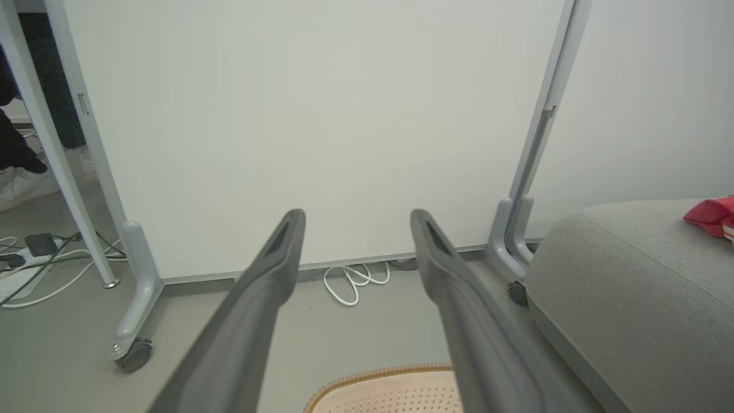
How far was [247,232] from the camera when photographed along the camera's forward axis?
26.58 inches

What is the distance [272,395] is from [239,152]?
48.6cm

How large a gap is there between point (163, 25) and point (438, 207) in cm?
70.8

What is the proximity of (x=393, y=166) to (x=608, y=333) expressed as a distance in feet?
1.683

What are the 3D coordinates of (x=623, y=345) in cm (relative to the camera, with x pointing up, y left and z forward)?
(-23.5, -41.1, 42.7)

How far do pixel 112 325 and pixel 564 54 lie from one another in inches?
49.72

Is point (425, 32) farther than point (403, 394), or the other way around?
point (425, 32)

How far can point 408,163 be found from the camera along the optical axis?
0.691 meters

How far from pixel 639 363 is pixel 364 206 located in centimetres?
57.4

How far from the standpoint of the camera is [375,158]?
66.6 cm

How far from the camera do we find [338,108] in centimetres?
59.6

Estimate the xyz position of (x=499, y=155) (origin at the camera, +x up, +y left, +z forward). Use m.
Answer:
(0.115, -0.353, 0.742)

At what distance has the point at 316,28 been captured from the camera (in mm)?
522

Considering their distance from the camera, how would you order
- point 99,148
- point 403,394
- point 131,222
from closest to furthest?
point 403,394 < point 99,148 < point 131,222

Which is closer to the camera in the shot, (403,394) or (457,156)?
(403,394)

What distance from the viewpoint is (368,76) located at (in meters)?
0.581

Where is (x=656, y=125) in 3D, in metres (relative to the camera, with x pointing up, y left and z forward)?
(0.223, -0.894, 0.821)

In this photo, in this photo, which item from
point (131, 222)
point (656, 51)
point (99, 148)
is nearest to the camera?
point (99, 148)

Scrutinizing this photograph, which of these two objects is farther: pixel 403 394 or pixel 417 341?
pixel 417 341

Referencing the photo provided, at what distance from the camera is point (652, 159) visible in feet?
2.901

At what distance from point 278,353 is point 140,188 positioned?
458 mm

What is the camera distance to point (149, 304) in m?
0.619

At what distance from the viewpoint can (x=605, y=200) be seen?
92.2cm
